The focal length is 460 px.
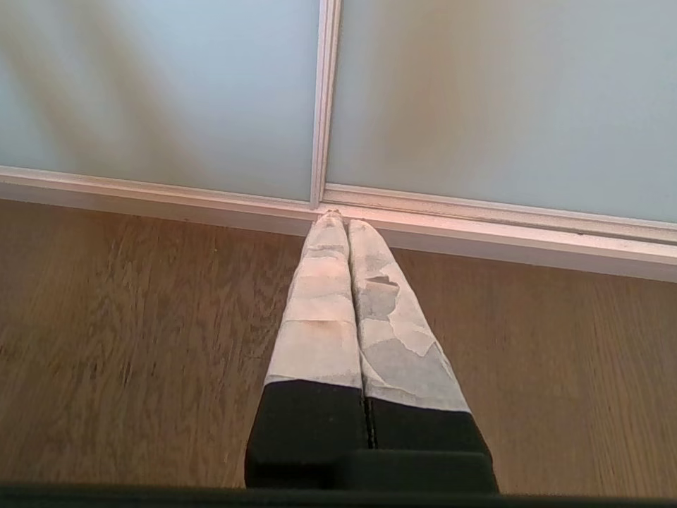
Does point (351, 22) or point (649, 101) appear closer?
point (351, 22)

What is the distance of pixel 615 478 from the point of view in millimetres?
684

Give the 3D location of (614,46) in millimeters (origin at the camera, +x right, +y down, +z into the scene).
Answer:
(277, -209, 476)

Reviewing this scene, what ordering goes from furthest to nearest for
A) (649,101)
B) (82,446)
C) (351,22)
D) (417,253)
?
(417,253) → (82,446) → (649,101) → (351,22)

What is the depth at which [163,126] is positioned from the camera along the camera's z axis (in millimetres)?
600

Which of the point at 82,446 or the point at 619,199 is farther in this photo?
the point at 619,199

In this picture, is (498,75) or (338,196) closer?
(498,75)

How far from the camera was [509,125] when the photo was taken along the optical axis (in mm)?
580

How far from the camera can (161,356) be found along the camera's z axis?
68.5 cm

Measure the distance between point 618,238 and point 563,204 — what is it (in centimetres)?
14.3

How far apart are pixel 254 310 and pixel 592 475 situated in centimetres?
55.9

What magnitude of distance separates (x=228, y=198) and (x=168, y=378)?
0.302 metres

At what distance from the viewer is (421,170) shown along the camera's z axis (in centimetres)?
66.5

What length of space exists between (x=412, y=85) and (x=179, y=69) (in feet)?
0.901

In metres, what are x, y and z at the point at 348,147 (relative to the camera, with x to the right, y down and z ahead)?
(0.012, -0.153, 0.654)

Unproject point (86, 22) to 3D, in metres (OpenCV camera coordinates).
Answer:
(-0.270, -0.247, 0.461)

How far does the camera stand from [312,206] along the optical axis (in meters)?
0.739

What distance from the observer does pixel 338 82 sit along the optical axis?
0.553 metres

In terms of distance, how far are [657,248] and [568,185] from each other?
0.243m

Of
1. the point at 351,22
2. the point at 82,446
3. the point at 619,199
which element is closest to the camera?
the point at 351,22

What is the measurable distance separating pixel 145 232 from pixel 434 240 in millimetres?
502

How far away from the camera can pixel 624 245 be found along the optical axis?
763 mm

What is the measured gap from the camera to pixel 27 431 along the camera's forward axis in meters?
0.618
